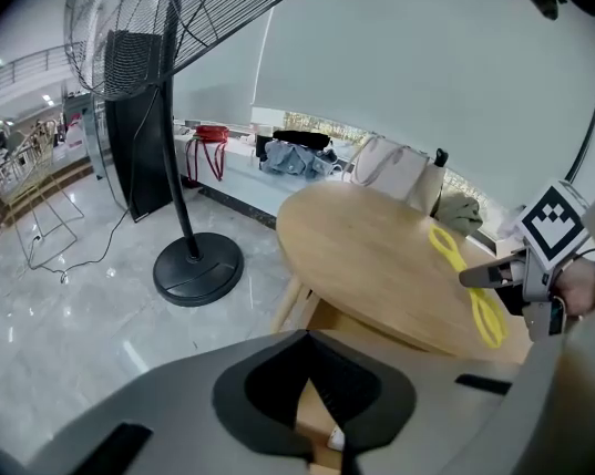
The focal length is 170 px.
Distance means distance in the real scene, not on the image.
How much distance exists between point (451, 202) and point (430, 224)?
0.190m

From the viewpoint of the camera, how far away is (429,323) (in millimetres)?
176

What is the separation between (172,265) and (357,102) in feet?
3.516

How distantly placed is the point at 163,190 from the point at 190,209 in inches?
9.22

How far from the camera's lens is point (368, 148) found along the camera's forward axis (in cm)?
63.7

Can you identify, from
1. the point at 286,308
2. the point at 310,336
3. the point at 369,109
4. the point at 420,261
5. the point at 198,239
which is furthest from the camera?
the point at 198,239

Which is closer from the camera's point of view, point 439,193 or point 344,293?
point 344,293

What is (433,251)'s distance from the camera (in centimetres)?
31.9

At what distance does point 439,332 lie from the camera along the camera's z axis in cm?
16.6

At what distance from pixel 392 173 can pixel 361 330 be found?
541 millimetres

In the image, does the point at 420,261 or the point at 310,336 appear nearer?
the point at 310,336

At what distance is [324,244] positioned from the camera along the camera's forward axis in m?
0.268

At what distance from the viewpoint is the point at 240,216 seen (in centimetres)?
104.5

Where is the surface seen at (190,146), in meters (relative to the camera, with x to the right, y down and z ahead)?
(-0.708, -0.608, 0.940)

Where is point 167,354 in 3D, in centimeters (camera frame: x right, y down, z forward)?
(-43.3, 37.5, 39.4)

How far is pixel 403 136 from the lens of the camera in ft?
1.995

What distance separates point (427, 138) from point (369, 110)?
283 millimetres

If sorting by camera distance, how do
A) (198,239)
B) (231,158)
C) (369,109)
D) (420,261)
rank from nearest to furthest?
(420,261)
(369,109)
(198,239)
(231,158)

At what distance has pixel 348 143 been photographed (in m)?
0.949

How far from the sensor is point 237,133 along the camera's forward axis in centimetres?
104.8

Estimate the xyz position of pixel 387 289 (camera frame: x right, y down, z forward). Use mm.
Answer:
(130, 74, 215)

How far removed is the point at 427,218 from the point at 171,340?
0.968 meters
